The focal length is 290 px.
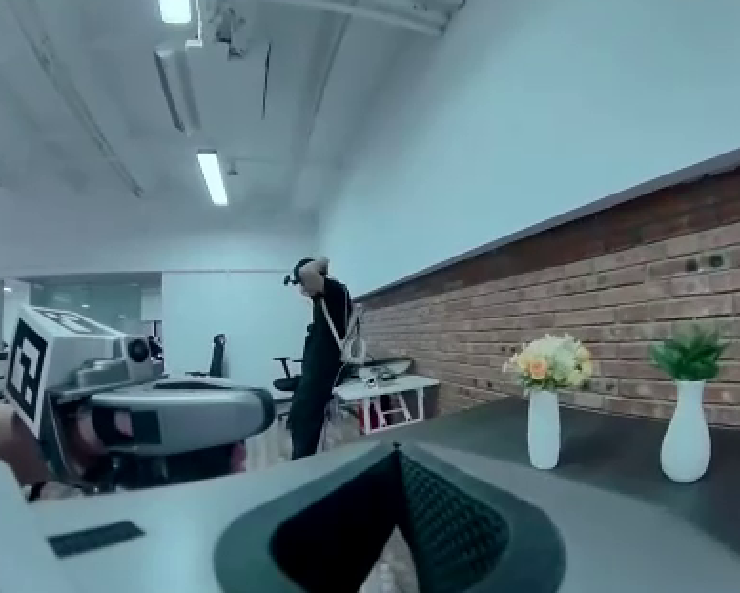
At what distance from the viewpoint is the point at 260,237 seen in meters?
4.42

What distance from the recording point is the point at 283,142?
3035mm

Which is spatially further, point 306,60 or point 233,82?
point 306,60

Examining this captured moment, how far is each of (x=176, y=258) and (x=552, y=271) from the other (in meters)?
4.80

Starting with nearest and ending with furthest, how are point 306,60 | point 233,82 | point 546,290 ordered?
point 546,290
point 233,82
point 306,60

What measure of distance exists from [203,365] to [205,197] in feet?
8.57

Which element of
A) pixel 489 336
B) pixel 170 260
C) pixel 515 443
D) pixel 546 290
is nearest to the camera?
pixel 515 443

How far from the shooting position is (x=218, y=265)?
4.18 meters

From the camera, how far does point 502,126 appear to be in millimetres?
1009

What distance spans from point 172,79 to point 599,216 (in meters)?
2.61

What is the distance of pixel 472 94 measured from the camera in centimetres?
116.4

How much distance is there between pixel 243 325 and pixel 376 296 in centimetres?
245.6

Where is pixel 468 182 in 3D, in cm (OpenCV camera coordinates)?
(44.8, -53.6, 123.7)

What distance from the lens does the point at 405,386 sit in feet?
5.46

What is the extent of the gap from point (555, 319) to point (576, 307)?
0.10 m

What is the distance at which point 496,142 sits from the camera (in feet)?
3.44

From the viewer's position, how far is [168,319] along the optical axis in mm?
3890

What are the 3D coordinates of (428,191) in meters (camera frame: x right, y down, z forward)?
(0.325, -0.602, 1.568)

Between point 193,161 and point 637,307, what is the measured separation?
457.6cm

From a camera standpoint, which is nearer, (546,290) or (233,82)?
(546,290)

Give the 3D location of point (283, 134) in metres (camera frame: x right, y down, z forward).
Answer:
(-0.973, -1.770, 2.900)

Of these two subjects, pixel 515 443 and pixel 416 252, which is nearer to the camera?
pixel 515 443

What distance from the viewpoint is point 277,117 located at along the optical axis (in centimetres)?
264.0
